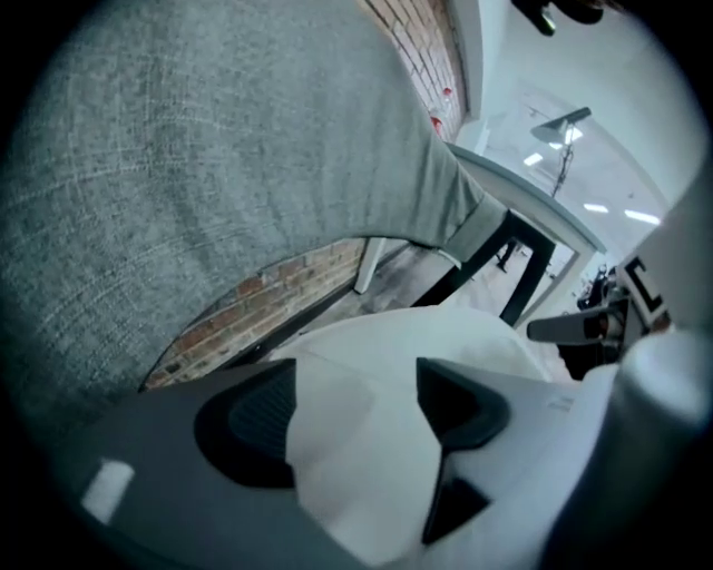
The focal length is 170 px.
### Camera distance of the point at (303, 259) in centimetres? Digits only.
44.7

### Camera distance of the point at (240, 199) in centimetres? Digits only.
6.6

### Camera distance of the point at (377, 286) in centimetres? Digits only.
98.7

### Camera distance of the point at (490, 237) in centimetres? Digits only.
21.2

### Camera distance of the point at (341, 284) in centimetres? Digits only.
76.6

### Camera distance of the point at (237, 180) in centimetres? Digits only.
6.2

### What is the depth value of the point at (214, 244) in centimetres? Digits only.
6.0

